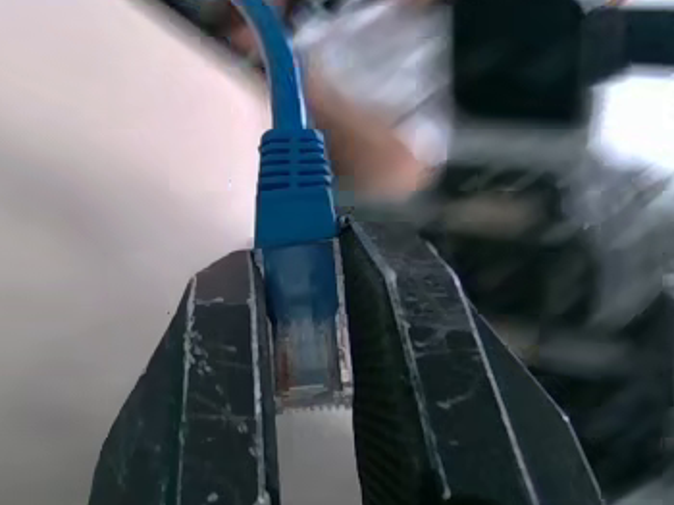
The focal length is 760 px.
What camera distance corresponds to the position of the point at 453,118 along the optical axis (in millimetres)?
209

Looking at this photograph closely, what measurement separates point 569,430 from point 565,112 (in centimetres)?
14.3

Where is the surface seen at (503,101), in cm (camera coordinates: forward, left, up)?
(20.1, -4.2, 3.9)

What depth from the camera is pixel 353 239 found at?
0.305ft

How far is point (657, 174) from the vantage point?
0.247 metres

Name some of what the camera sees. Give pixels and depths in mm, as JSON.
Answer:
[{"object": "blue plug", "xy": [301, 266], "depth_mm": 94}]

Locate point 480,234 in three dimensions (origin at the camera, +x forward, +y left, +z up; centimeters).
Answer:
(19.8, -3.5, 0.5)

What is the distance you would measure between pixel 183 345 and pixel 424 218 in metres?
0.147

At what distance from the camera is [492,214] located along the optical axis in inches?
7.81

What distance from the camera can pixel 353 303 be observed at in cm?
8.8

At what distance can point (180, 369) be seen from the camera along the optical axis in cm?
6.8

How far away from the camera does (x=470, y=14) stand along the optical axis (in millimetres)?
193

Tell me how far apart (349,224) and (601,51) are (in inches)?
4.72

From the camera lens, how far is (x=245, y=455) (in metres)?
0.061

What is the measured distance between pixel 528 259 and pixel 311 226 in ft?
0.358
